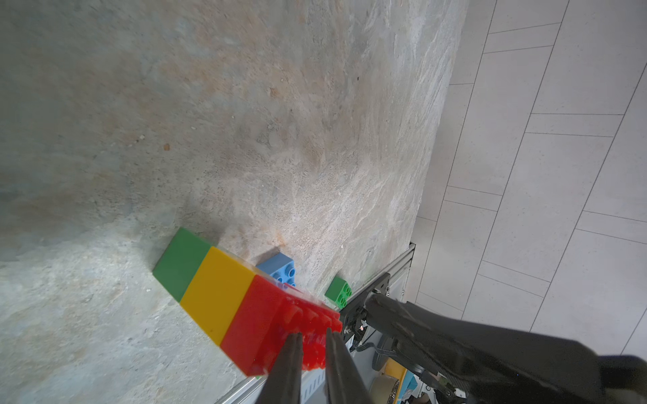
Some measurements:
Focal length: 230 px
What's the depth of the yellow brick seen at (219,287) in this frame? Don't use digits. eleven centimetres
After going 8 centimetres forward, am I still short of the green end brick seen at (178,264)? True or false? false
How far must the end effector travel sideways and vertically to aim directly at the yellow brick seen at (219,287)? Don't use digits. five centimetres left; one centimetre up
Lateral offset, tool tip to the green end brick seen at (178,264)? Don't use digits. eight centimetres left
